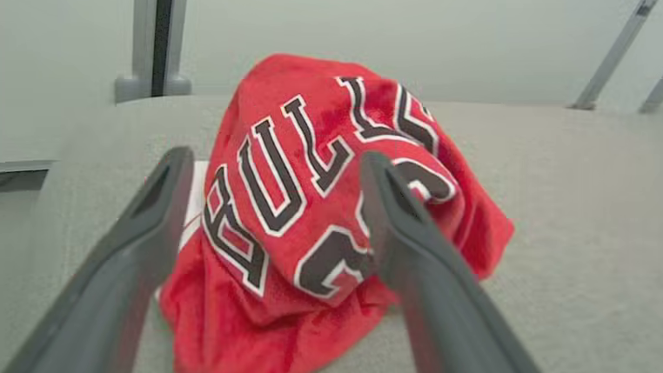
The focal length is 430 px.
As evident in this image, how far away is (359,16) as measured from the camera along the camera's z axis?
2.417ft

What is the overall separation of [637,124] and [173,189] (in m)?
0.720

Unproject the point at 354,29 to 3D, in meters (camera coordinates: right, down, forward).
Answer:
(0.041, -0.282, 0.753)

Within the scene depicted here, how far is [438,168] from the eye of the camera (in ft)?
0.622

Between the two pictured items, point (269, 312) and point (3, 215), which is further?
point (3, 215)

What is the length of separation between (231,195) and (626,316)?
267mm

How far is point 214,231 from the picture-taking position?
0.206 m

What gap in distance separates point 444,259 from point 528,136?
1.515 ft

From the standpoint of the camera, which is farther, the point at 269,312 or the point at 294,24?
the point at 294,24

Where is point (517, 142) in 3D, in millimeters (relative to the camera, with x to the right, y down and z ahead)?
(195, -48, 472)

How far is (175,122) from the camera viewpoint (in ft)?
1.189

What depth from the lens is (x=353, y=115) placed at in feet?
0.698

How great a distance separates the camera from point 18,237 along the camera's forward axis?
623 mm

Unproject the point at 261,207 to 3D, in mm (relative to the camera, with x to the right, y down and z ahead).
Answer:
(-33, 10, 198)

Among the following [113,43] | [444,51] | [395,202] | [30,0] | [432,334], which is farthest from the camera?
[444,51]

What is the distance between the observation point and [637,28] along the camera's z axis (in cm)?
109.6

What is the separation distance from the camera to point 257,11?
65.0cm

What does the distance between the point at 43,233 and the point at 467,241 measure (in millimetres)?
272

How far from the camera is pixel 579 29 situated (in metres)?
1.015

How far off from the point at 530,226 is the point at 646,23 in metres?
1.040

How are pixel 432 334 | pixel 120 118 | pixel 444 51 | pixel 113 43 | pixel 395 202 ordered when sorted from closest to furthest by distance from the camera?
pixel 432 334 → pixel 395 202 → pixel 120 118 → pixel 113 43 → pixel 444 51

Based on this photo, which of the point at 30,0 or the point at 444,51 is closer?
the point at 30,0

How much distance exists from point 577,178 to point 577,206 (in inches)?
2.15
